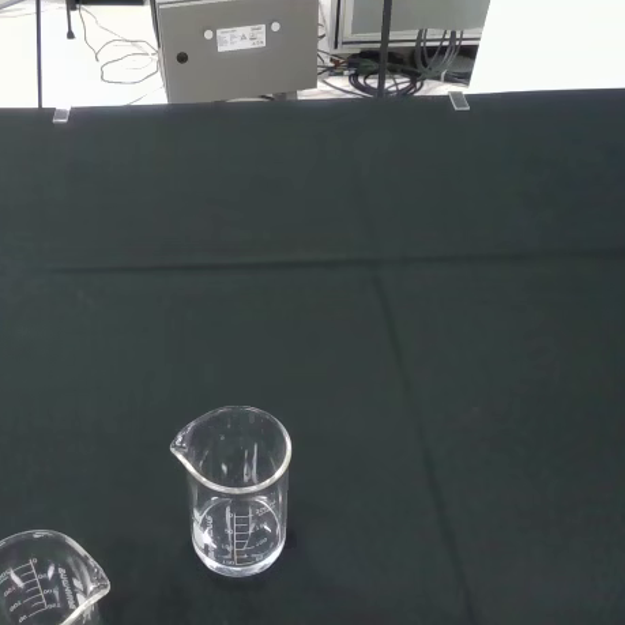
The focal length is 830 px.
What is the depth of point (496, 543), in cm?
56.8
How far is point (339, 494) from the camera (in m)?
0.60
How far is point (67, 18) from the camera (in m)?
2.86
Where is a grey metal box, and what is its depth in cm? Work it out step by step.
Location: (236, 33)
Endpoints: (158, 39), (316, 27)
Span in pixels = sqrt((316 - 158)^2 + (39 - 27)^2) = 158 px
Real span ≈ 40.2 cm
Distance from the camera = focal length * real span / span in pixels = 830 * 40.2 / 158 = 211.2 cm
